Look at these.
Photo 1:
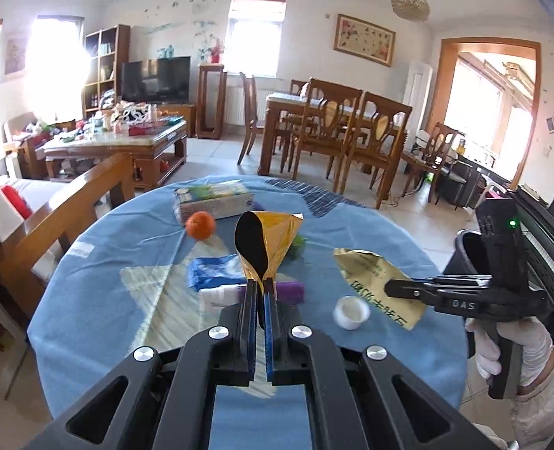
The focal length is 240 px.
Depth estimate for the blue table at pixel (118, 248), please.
27.4 cm
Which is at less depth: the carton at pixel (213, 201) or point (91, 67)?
The carton at pixel (213, 201)
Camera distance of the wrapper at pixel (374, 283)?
24.7 cm
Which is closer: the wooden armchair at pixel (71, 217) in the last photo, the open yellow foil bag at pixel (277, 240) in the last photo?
The open yellow foil bag
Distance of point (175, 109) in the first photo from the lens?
288.4 cm
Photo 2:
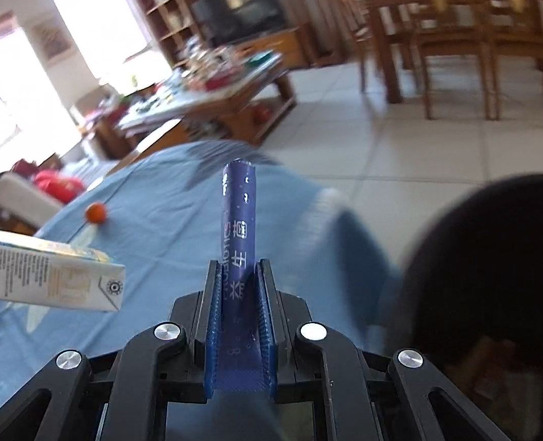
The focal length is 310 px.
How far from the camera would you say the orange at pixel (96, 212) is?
47.0 cm
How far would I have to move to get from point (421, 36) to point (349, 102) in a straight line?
84.5 cm
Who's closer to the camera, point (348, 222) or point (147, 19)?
Point (348, 222)
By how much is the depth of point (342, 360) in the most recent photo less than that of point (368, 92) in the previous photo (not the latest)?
150.1 cm
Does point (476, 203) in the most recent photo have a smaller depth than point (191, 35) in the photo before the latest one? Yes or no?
Yes
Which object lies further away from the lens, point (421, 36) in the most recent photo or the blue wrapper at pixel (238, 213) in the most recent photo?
Point (421, 36) in the most recent photo
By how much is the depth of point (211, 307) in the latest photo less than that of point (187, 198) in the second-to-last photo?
23.8 cm
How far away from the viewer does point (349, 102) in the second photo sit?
224.1 cm
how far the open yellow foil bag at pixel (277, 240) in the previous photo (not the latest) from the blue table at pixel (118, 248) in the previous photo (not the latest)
25.6 cm
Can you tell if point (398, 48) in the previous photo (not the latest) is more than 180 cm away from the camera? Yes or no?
Yes
